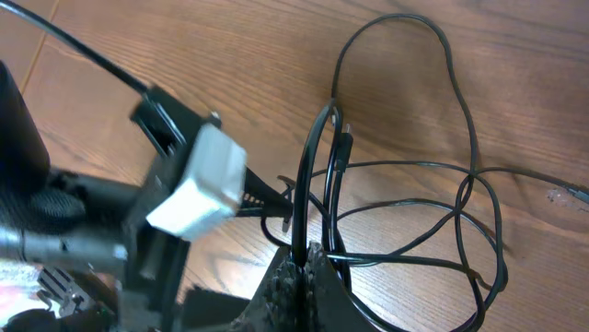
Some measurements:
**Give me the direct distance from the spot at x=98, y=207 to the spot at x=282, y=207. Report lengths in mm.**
127

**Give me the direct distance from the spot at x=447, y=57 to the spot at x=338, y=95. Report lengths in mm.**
145

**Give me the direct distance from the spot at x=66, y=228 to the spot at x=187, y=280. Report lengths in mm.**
358

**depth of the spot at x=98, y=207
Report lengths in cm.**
16.9

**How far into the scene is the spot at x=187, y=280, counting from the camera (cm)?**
48.0

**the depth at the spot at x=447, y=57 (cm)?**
37.4

